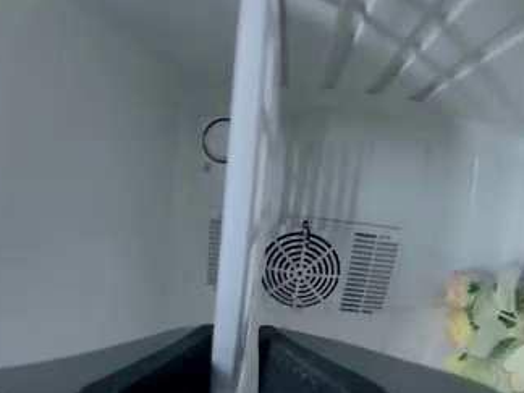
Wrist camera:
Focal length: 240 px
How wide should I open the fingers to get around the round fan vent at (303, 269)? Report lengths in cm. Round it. 8 cm
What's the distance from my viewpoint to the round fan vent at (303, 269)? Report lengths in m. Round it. 0.24 m
